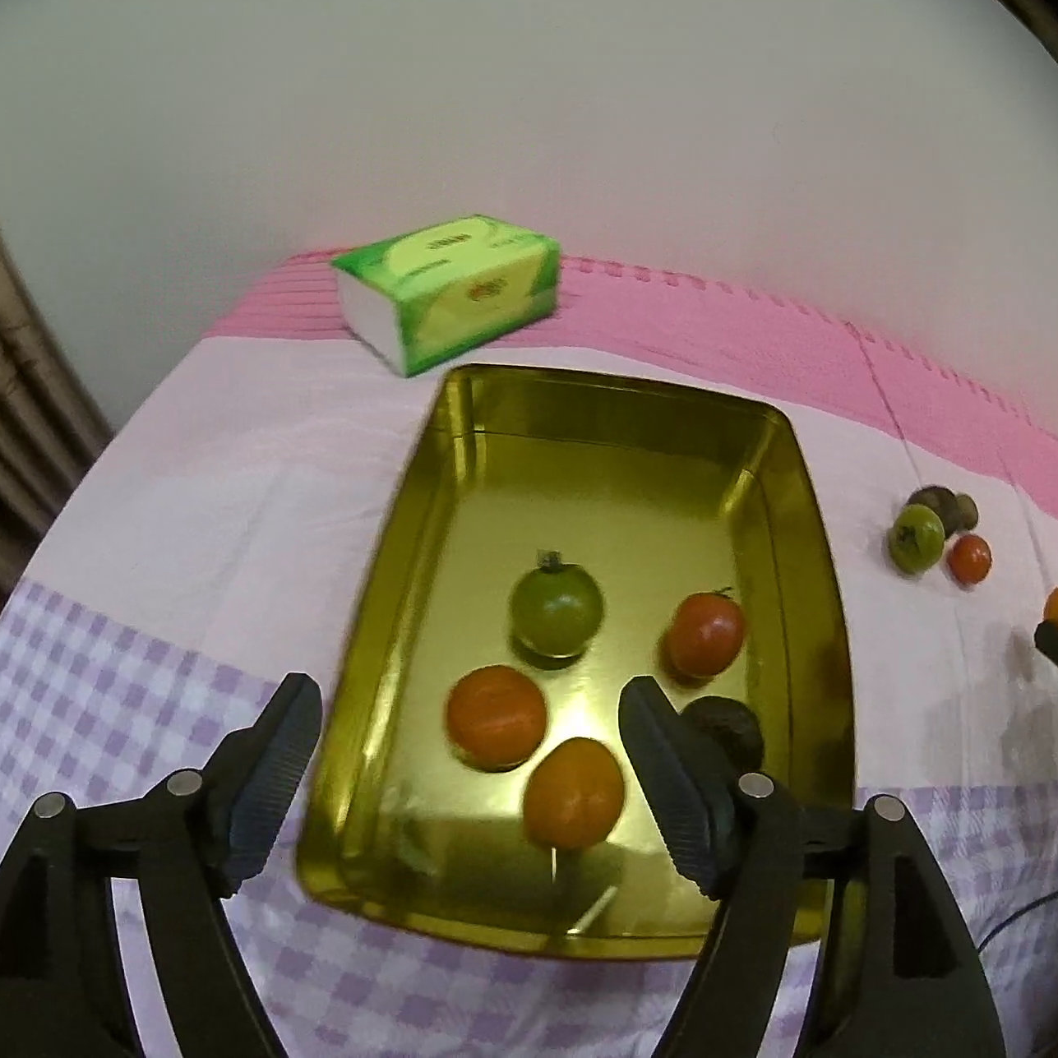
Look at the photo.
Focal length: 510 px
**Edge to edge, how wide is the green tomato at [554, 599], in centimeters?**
3.6 cm

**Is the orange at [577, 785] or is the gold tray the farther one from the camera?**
the gold tray

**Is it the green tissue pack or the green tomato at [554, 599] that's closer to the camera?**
the green tomato

